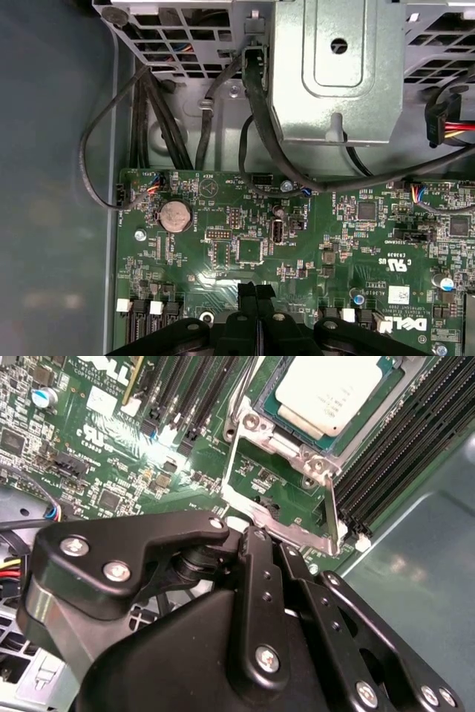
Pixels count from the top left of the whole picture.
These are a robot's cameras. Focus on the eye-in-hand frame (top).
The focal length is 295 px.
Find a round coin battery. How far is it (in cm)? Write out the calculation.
Location: (175, 214)
Endpoints: (175, 198), (175, 233)
Size in the image = 233 - 198 = 35 px
Physical size: about 2.2 cm
Distance from the camera = focal length * physical size / size in the image = 295 * 2.2 / 35 = 18.5 cm
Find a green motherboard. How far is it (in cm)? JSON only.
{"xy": [334, 252], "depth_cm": 18.6}
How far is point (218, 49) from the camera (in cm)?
15.5
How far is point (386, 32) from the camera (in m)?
0.107
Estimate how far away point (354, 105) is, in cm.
10.8
